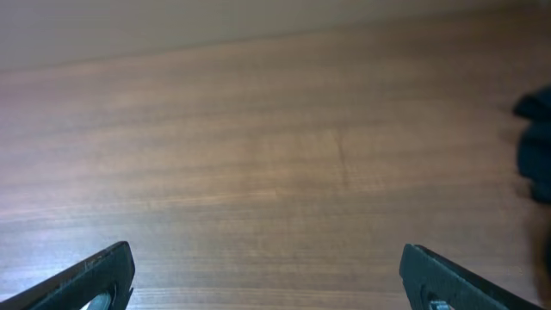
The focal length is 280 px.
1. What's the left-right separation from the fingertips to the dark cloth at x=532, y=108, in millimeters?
310 millimeters right
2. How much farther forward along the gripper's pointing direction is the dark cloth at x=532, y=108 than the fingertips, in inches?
~10.1 inches
